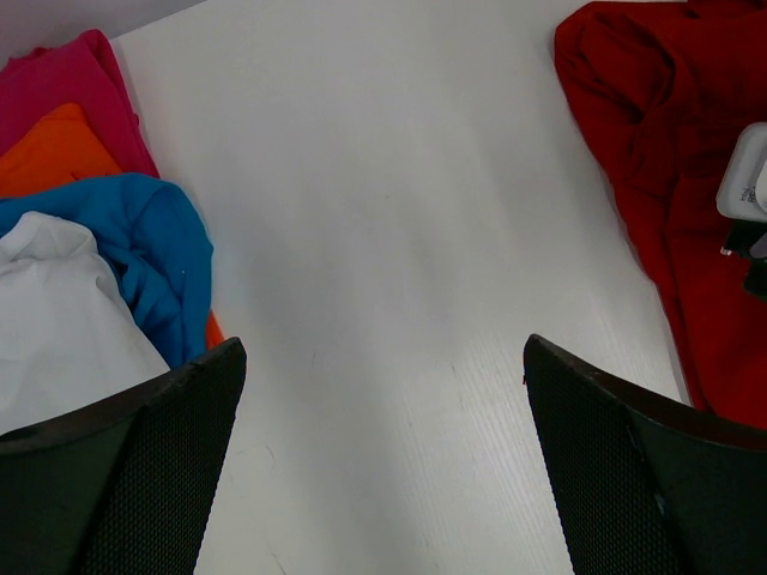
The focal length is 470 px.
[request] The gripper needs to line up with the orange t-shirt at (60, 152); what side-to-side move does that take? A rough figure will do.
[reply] 0.26 m to the left.
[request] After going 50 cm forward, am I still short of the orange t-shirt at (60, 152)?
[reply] No.
